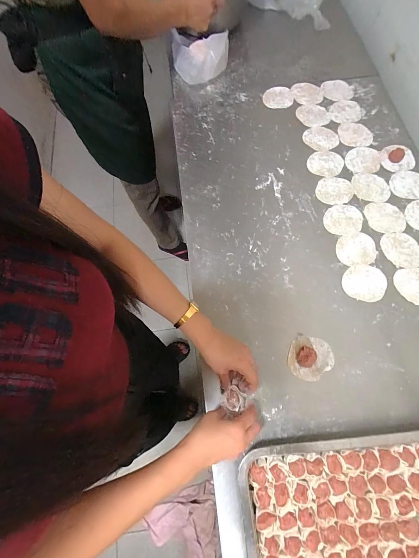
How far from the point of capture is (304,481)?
0.398 metres

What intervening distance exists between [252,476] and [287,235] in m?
0.457

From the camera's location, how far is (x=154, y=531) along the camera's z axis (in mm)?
1021

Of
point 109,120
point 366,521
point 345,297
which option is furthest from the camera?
point 109,120

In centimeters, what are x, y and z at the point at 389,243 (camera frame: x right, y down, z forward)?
(39.0, -7.6, 55.8)

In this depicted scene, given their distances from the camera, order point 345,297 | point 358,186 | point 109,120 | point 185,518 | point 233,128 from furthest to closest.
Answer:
1. point 185,518
2. point 109,120
3. point 233,128
4. point 358,186
5. point 345,297

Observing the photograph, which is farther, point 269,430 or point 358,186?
point 358,186

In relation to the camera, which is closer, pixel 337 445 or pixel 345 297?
pixel 337 445

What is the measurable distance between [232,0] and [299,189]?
1.856ft

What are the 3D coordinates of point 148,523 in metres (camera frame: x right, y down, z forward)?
(-0.245, 0.982, 1.030)

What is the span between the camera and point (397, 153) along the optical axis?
2.032ft

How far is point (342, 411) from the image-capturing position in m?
0.457

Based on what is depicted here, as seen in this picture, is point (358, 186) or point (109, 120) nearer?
point (358, 186)

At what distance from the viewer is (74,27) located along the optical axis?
23.70 inches

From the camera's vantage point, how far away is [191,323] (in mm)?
425

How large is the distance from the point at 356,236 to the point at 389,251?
0.073m

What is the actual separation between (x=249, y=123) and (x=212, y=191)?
9.38 inches

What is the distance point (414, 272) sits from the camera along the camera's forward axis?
53.2 cm

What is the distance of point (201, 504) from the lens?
1028 mm

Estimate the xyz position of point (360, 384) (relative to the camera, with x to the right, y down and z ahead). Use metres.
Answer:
(0.276, 0.193, 0.469)

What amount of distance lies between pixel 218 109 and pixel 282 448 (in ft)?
2.601

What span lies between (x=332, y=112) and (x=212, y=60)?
0.360 meters

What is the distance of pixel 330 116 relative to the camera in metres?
0.673
